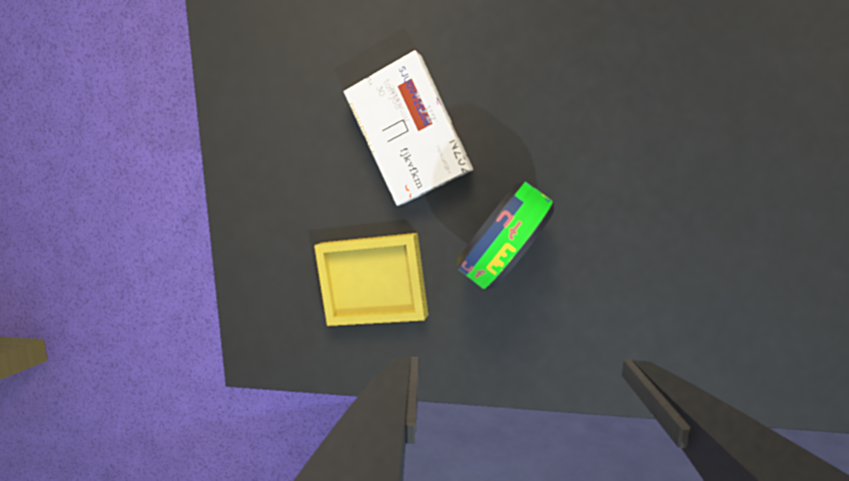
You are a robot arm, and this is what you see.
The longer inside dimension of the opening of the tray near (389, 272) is 8 cm.
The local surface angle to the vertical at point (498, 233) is 83 deg.
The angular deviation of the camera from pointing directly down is 16 deg.
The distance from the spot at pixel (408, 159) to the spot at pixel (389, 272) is 10 cm.
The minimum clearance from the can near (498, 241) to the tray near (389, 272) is 5 cm.
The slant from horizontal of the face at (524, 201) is 49 deg.
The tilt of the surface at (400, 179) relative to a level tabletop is 0 deg.
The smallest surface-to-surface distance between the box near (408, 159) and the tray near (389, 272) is 3 cm.
